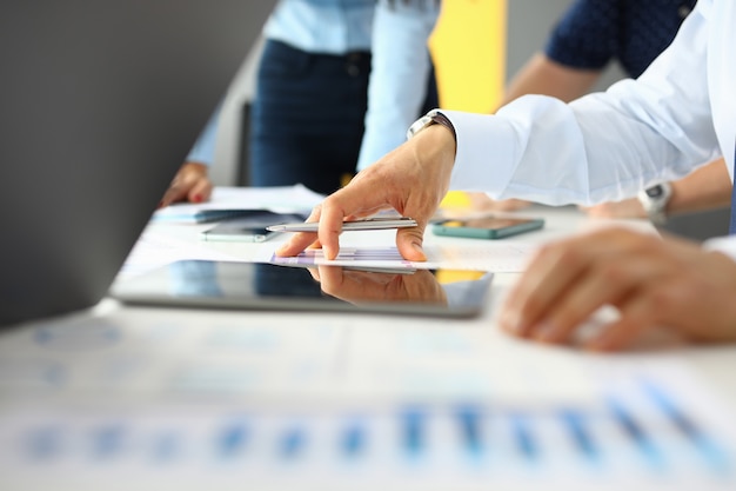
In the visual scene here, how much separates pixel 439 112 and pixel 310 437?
2.13 ft

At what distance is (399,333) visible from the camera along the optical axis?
13.8 inches

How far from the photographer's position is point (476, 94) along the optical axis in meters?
2.92

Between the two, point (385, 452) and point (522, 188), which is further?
point (522, 188)

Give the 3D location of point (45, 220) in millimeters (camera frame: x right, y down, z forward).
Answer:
(-174, -13, 363)

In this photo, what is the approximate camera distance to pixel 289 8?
171 centimetres

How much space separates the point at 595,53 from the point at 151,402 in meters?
1.62

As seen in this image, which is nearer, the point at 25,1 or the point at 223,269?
the point at 25,1

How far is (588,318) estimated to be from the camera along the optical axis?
331 mm

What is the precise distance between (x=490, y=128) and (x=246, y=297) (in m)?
0.52

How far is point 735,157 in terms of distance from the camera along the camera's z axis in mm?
727

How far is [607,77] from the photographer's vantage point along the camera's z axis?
2045 mm

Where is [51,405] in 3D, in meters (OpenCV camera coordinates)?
(-0.12, 0.06, 0.26)

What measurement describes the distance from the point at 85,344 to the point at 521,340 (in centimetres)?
22

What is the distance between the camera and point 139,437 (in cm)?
23

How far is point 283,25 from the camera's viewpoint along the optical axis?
1.70 meters

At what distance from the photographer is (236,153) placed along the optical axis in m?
3.10

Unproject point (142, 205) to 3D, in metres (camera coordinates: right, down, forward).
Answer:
(-0.14, -0.02, 0.41)

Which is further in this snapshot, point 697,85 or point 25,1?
point 697,85

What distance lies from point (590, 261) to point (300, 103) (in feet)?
4.71

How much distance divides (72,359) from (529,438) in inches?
8.1

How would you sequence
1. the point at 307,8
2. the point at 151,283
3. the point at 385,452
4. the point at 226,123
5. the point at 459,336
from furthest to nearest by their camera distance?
1. the point at 226,123
2. the point at 307,8
3. the point at 151,283
4. the point at 459,336
5. the point at 385,452

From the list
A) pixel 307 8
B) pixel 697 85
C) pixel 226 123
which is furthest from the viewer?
pixel 226 123
